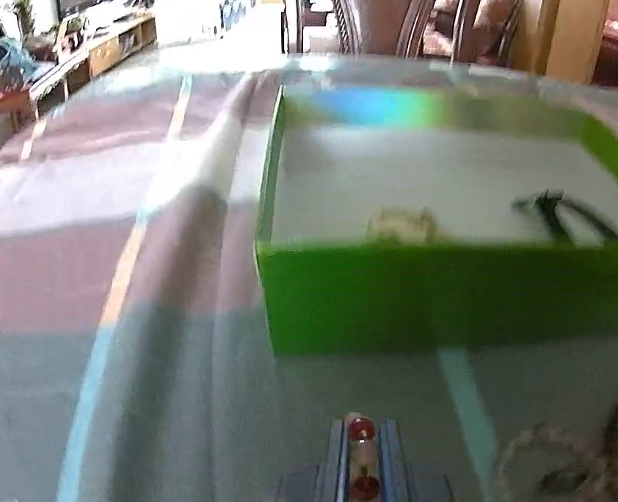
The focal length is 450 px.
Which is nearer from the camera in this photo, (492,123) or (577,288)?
(577,288)

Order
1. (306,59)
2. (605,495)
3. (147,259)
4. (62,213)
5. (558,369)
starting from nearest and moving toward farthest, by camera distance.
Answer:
(605,495), (558,369), (147,259), (62,213), (306,59)

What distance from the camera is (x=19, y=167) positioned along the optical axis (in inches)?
17.80

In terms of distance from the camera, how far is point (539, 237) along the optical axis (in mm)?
299

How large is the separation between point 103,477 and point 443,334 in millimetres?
180

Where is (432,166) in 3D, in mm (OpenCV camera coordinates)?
(103, -74, 372)

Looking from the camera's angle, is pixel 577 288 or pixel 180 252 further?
pixel 180 252

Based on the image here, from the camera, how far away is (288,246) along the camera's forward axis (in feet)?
0.61

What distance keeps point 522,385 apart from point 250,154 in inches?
12.05

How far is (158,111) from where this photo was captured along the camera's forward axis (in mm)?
529

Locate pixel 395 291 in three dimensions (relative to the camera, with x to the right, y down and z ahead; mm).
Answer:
(39, 18, 201)

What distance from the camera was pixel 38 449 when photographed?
18.7 centimetres

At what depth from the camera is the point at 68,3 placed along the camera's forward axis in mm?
3315

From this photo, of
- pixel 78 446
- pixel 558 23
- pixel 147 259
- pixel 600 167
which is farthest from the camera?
pixel 558 23

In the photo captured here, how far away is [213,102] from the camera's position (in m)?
0.54

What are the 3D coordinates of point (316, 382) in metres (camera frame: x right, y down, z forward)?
(0.003, 0.065, 0.218)

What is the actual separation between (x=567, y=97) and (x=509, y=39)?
2.01 m

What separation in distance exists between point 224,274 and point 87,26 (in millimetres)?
4147

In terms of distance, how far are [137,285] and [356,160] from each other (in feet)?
0.67

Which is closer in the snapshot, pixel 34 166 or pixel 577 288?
pixel 577 288

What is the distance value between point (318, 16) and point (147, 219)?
329.4cm

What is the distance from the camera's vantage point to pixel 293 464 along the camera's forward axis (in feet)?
0.60

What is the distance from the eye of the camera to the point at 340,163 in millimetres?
374
